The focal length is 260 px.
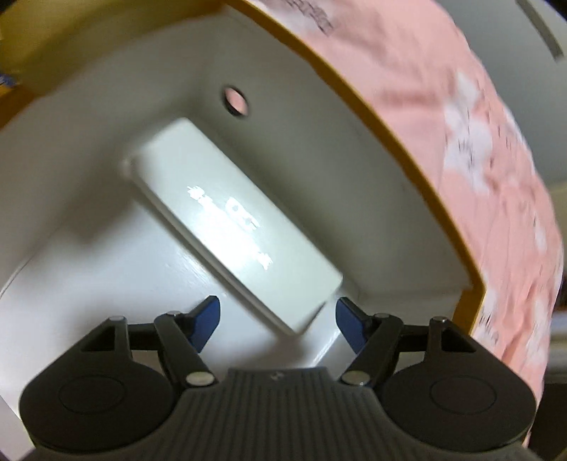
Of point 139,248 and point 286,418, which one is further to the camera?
point 139,248

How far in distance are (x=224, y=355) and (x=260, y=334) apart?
0.028 meters

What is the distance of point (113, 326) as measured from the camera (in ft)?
0.241

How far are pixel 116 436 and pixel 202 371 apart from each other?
0.029m

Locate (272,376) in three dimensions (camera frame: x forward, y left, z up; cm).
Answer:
(5.7, 0.2, -3.3)

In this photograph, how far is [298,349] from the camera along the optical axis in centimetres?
17.5

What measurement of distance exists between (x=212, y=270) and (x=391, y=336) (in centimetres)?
12.1

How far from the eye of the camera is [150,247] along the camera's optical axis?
156mm

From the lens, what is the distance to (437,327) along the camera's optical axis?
2.98 inches

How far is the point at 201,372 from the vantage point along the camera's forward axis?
59mm

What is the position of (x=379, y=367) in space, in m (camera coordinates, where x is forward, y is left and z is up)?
(0.061, -0.026, -0.034)

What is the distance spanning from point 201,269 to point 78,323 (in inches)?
3.83

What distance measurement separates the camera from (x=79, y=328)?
13.1cm

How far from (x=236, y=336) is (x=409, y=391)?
13.2cm

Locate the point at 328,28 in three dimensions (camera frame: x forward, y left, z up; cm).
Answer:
(21.9, -5.3, 23.3)

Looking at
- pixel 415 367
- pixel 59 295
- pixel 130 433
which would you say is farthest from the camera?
pixel 59 295

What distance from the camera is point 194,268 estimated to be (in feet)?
0.536

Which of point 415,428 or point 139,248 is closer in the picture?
point 415,428

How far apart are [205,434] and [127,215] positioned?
0.153 m

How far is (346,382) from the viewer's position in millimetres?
56

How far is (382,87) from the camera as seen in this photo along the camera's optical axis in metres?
0.221

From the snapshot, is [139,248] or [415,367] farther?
[139,248]

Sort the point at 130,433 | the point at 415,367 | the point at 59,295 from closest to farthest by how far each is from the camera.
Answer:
the point at 130,433 < the point at 415,367 < the point at 59,295
